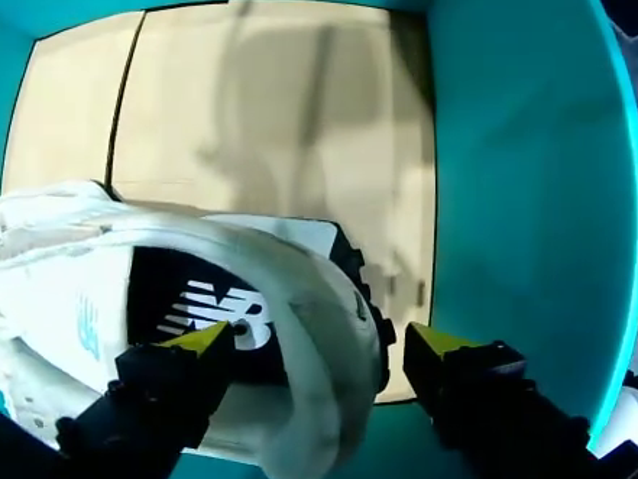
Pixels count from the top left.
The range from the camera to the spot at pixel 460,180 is 0.150 m.
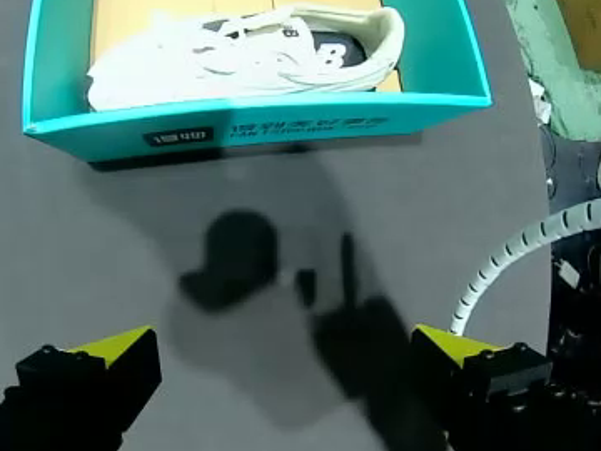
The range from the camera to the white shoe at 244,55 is 0.249 m.
